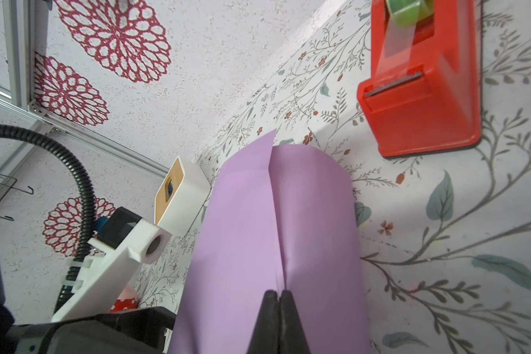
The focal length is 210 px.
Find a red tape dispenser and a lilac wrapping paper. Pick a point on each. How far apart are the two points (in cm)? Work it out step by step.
Red tape dispenser: at (417, 97), depth ~ 11.8 cm
Lilac wrapping paper: at (278, 239), depth ~ 11.4 cm
Difference across the image ~ 10.8 cm
Depth difference = 11.8 - 11.4 = 0.4 cm
Total distance = sqrt(difference across the image**2 + depth difference**2) = sqrt(10.8**2 + 0.4**2) = 10.8 cm
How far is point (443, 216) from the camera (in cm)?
13.3
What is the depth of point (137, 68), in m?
0.507
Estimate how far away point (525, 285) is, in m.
0.100
